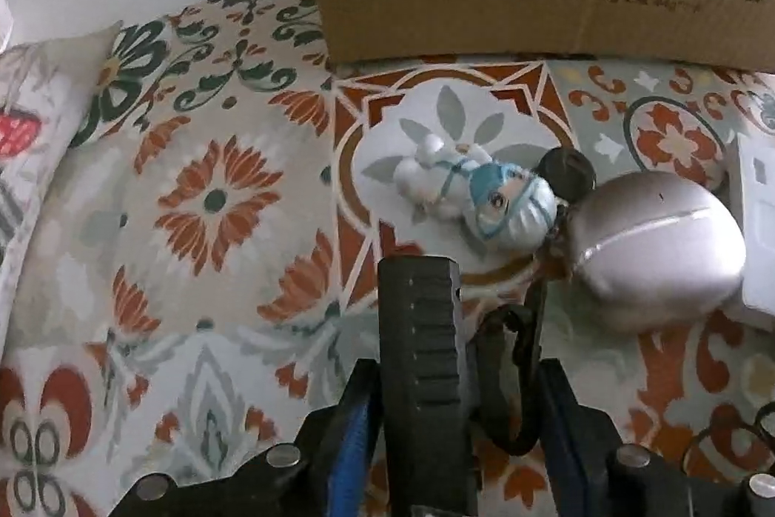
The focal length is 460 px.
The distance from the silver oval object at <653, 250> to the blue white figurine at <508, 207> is 44 millimetres.
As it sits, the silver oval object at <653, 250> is 27 millimetres tall.
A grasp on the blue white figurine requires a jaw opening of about 20 millimetres.
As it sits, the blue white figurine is 26 millimetres tall.
